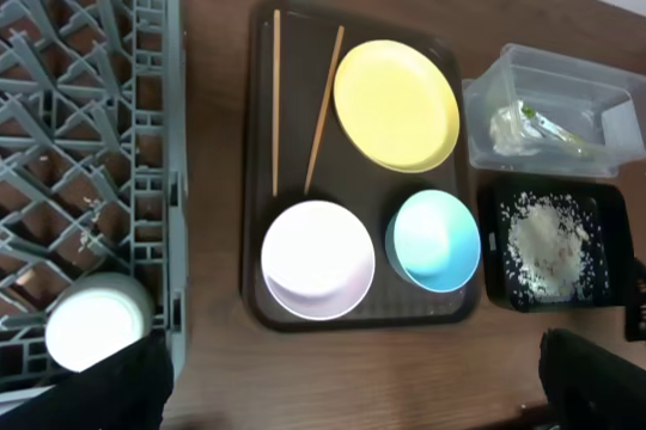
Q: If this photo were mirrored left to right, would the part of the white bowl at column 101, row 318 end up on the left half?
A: no
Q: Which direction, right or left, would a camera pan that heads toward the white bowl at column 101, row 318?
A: left
